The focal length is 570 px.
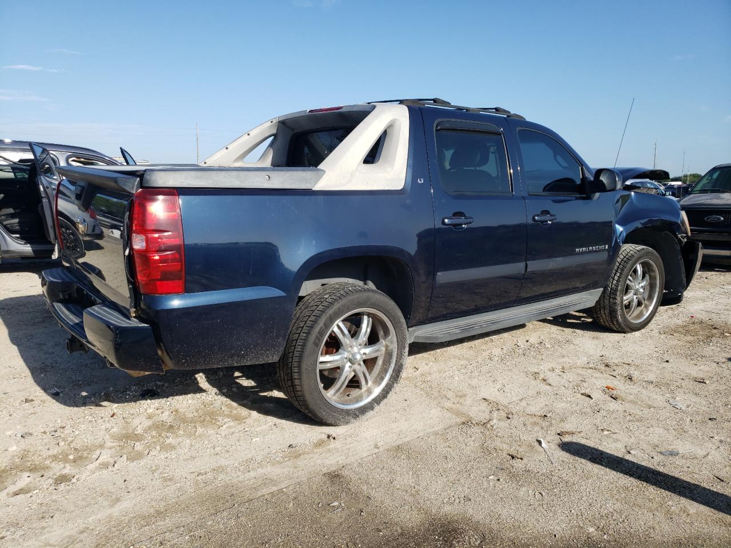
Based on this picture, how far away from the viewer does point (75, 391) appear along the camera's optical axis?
3.86m

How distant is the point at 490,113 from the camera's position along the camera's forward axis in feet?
14.8

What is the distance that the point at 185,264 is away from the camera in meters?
2.80

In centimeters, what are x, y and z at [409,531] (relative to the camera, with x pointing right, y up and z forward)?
(19, -111, 244)

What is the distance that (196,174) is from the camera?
111 inches

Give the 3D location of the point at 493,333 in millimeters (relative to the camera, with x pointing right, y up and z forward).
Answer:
(1219, -565, 5426)

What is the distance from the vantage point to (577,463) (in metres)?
3.01

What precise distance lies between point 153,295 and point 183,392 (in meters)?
1.31

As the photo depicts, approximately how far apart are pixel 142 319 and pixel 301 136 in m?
2.33

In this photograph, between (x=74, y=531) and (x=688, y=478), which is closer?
(x=74, y=531)

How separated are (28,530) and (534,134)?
4.28 meters

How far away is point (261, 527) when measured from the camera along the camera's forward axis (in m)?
2.45

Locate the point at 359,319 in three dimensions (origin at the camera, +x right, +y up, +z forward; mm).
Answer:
(-39, -300, 3705)

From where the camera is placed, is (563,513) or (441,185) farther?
(441,185)

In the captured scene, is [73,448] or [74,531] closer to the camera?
[74,531]

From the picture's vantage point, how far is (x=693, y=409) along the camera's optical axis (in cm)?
376

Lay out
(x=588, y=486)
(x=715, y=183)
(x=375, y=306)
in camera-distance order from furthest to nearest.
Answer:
(x=715, y=183) > (x=375, y=306) > (x=588, y=486)

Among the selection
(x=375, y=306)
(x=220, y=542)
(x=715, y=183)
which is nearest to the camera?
(x=220, y=542)

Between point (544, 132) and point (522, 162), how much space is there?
1.74ft

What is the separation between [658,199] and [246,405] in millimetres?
4536

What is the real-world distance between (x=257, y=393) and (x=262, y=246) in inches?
52.7

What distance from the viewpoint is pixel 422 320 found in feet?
12.9

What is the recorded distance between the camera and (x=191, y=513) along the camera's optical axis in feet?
8.36
